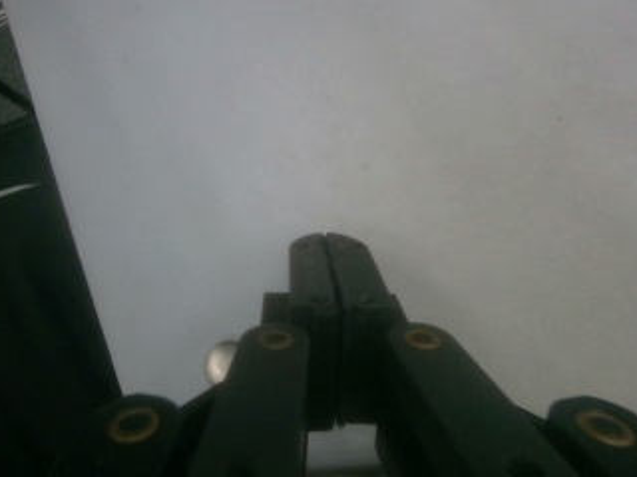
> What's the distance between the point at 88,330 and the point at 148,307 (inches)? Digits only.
2.6
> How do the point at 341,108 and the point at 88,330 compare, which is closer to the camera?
point at 341,108
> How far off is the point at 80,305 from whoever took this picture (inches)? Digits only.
6.6
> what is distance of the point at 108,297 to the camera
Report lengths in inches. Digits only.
4.8
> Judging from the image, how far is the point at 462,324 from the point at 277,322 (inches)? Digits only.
2.3
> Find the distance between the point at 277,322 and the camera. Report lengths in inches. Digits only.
3.0
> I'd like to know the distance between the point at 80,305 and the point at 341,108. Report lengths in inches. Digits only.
5.1
